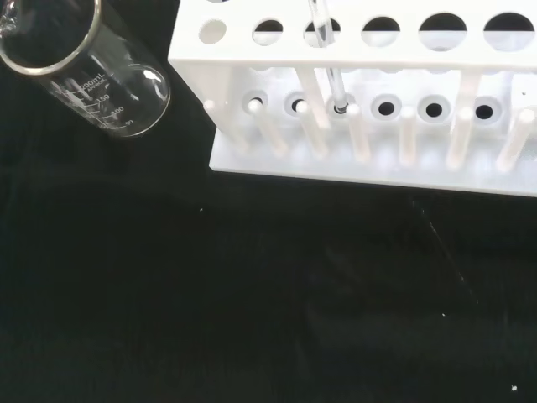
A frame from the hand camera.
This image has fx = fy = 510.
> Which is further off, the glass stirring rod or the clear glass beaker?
The clear glass beaker, I'd say.
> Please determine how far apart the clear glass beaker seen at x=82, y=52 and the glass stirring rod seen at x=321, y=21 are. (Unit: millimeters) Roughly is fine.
I'd say 136 mm.
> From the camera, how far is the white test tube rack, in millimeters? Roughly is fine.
Approximately 319 mm.
